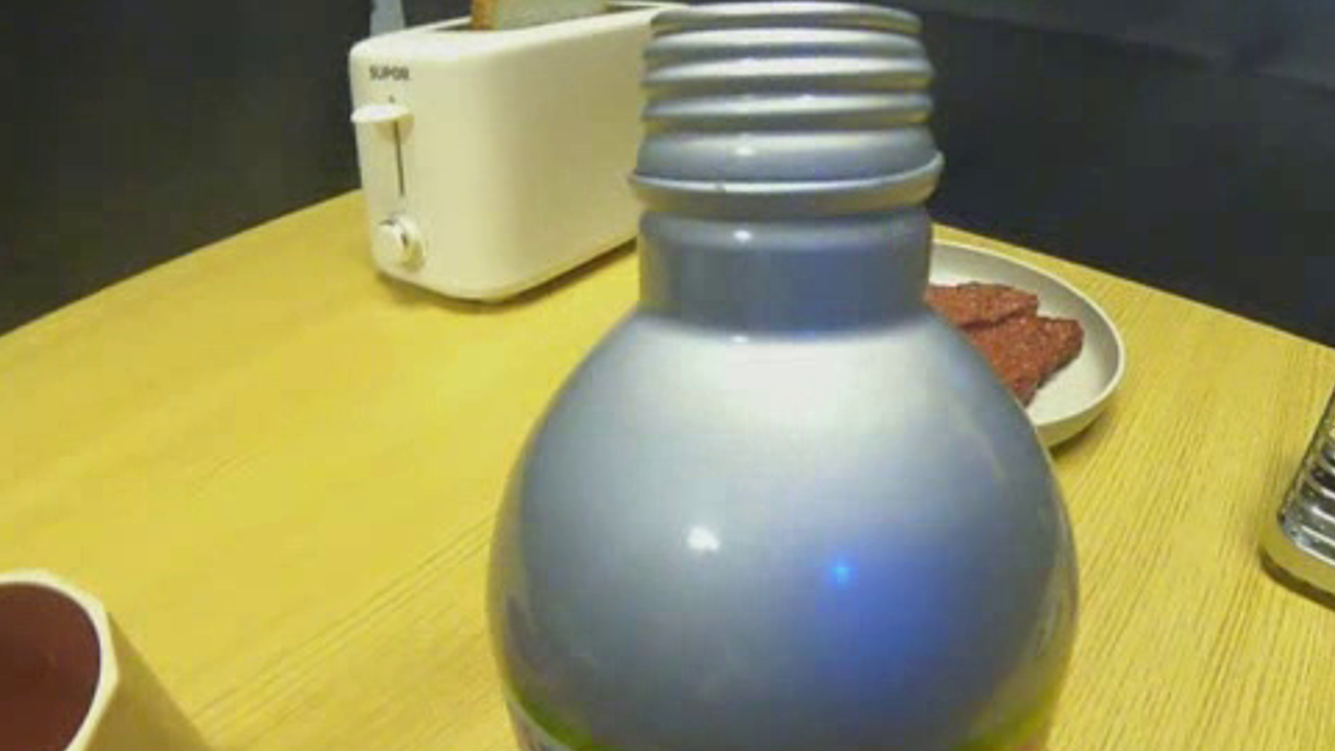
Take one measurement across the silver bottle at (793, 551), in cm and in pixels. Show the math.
Real size ≈ 5.7 cm
Endpoints: (493, 602), (1064, 507)
Size in the image = √((1064 - 493)² + (602 - 507)²) = 579 px
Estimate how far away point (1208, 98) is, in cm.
52.8
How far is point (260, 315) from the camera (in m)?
0.496
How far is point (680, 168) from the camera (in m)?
0.076
